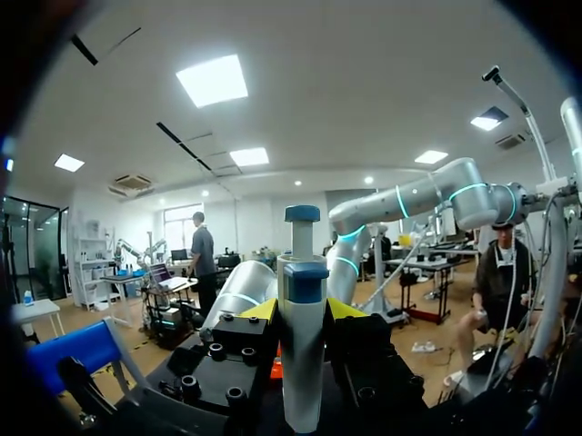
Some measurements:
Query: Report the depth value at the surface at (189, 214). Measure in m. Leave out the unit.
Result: 5.27
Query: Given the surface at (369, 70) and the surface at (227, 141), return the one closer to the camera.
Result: surface at (369, 70)
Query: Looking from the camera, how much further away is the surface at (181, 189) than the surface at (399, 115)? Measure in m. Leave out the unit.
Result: 1.65
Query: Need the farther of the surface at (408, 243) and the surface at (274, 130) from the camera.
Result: surface at (408, 243)
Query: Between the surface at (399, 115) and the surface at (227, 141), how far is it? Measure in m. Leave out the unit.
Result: 2.44
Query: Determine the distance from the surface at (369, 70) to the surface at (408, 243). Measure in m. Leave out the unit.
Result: 3.91
